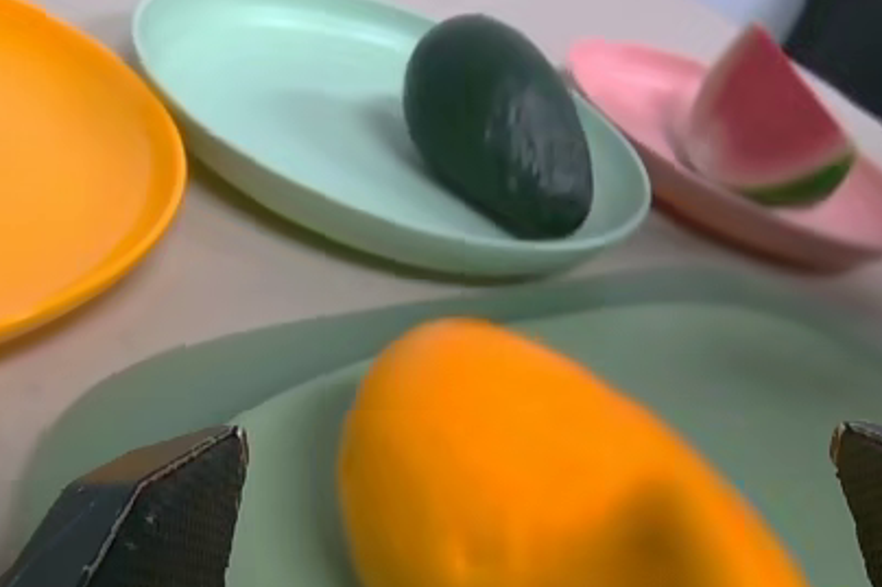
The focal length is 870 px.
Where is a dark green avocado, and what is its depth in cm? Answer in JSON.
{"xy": [487, 103], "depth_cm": 29.1}
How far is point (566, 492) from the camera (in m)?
0.137
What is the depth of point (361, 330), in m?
0.234
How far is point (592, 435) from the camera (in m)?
0.145
